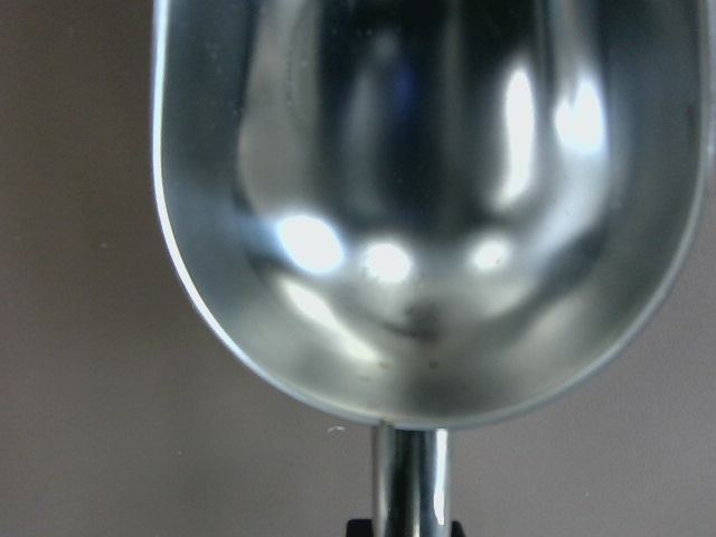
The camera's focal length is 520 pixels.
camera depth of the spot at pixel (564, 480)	7.5 in
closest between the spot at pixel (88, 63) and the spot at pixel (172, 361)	the spot at pixel (88, 63)
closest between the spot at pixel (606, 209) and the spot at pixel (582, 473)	the spot at pixel (606, 209)
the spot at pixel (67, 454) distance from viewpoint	7.5 in
